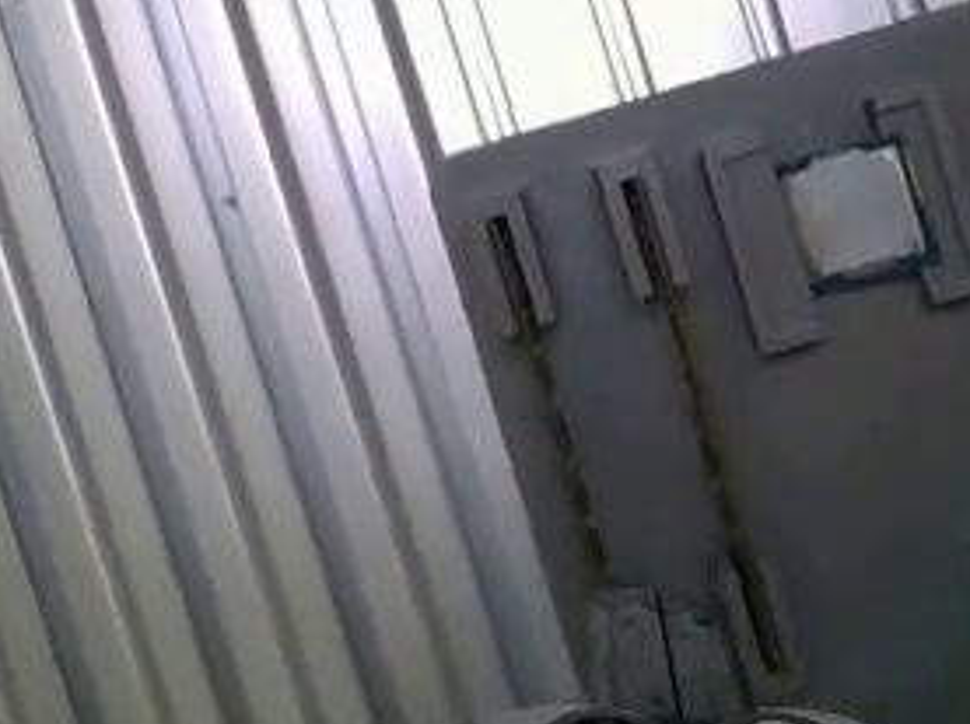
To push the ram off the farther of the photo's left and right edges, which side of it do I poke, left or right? right
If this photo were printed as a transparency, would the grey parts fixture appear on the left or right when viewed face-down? left
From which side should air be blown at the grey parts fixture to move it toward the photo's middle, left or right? right
